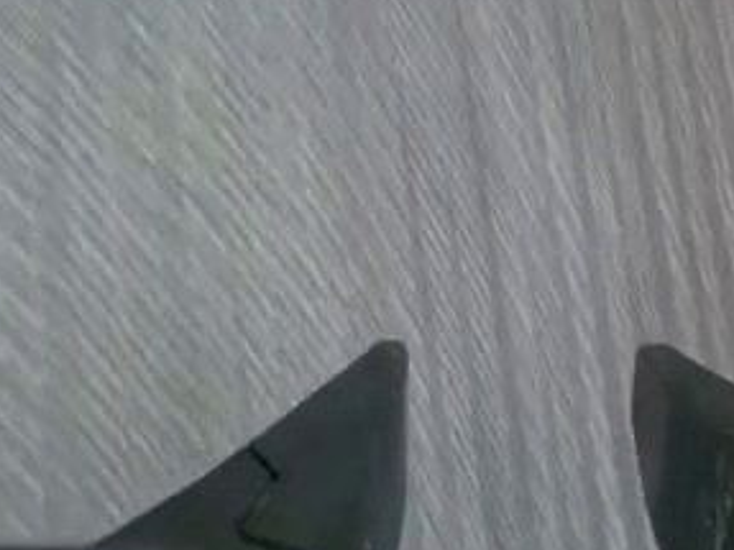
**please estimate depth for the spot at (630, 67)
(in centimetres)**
17.4cm, roughly.

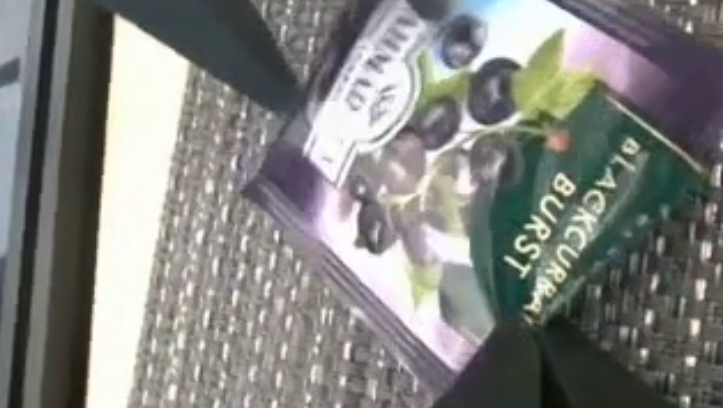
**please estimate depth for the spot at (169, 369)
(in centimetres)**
15.4cm, roughly.

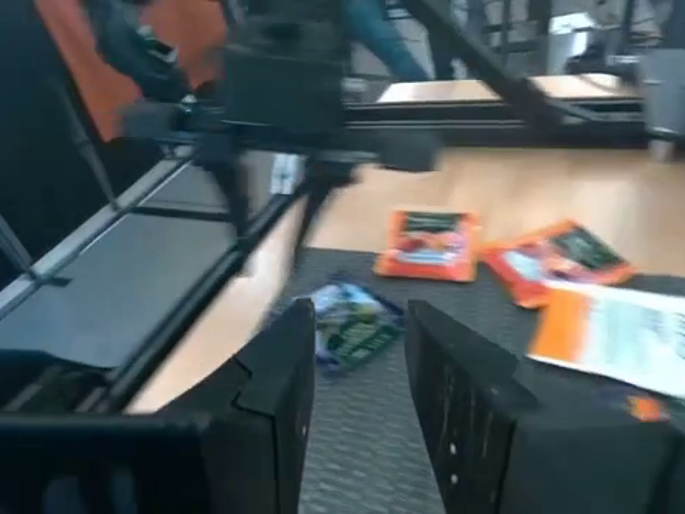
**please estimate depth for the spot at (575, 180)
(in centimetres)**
39.0cm, roughly.

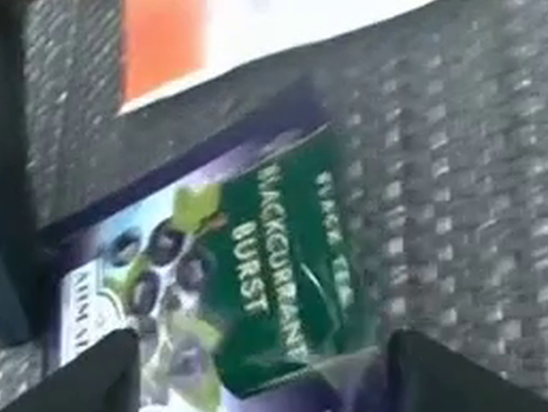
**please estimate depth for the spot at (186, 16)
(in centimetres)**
15.8cm, roughly.

